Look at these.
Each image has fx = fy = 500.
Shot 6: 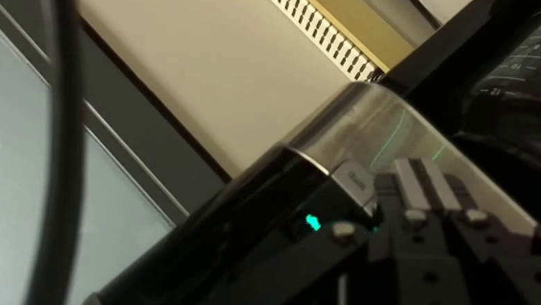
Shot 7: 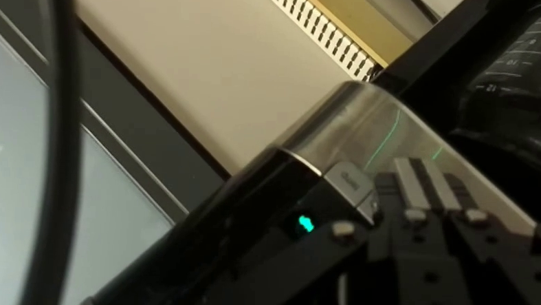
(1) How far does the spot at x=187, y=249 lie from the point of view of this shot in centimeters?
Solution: 17.6 cm
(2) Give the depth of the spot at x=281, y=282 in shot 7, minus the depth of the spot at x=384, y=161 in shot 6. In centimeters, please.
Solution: -7.7 cm
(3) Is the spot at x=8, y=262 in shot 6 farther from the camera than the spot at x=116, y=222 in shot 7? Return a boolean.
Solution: true
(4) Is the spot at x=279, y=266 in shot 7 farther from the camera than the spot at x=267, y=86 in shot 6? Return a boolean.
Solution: false
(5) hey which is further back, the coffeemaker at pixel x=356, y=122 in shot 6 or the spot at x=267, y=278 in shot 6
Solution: the coffeemaker at pixel x=356, y=122 in shot 6
